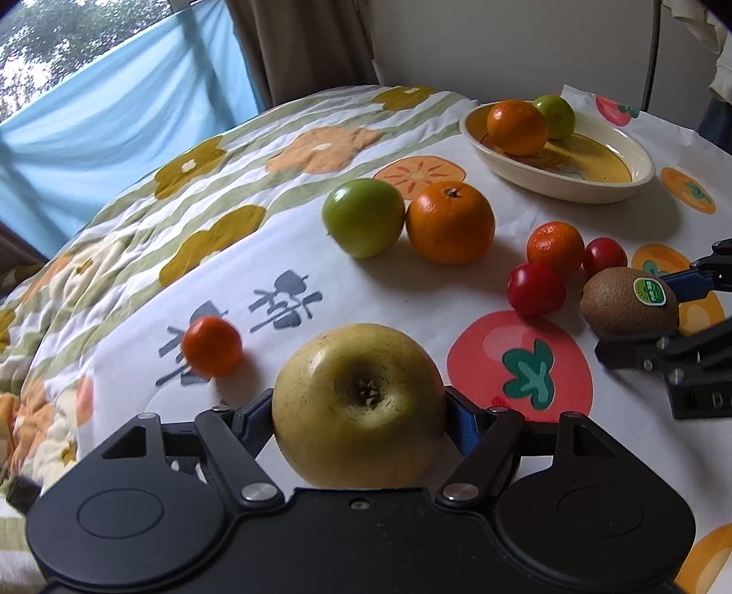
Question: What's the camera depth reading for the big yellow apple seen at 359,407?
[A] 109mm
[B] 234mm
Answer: A

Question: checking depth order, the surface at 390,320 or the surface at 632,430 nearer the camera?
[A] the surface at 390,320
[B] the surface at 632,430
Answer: B

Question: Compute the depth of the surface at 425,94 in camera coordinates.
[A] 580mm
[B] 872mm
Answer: B

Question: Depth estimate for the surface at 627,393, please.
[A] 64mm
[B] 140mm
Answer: B

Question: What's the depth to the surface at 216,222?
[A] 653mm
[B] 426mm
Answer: A

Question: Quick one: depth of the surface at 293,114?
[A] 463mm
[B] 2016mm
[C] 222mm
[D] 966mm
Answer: D

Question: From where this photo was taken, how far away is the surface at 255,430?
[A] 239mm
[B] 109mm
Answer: B

